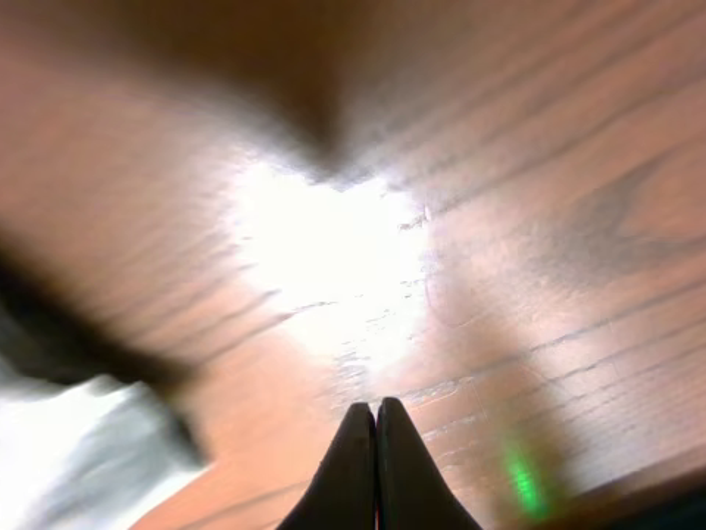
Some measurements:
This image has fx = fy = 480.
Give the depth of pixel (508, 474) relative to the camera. 213 millimeters
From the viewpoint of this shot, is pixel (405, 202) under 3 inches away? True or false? false
